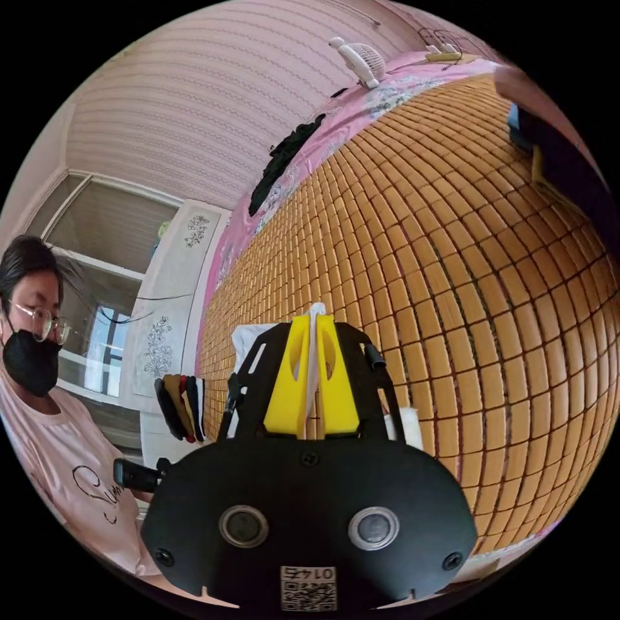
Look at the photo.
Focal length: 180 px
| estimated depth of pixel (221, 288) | 1.035 metres |
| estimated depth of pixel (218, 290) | 1.108 metres |
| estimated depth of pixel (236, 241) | 1.062 metres |
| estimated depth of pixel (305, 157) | 0.601 metres |
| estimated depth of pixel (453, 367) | 0.149 metres |
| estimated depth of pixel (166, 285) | 1.202 metres |
